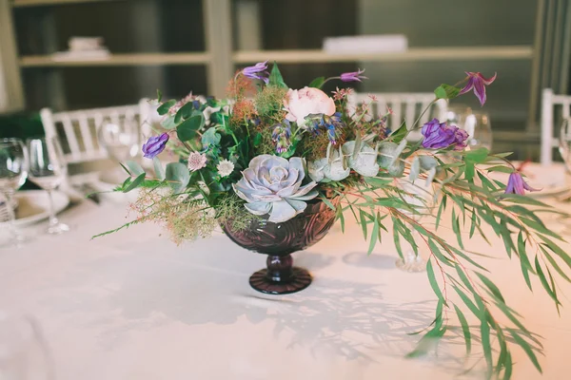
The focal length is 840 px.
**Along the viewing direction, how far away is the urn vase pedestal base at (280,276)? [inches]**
52.3 in

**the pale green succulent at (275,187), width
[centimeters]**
11.5 cm

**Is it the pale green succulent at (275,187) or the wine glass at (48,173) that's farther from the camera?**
the wine glass

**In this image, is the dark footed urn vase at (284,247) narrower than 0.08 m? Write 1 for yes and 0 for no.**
0

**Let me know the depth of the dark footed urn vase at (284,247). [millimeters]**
1282 mm

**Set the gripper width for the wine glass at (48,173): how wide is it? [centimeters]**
7.0 cm

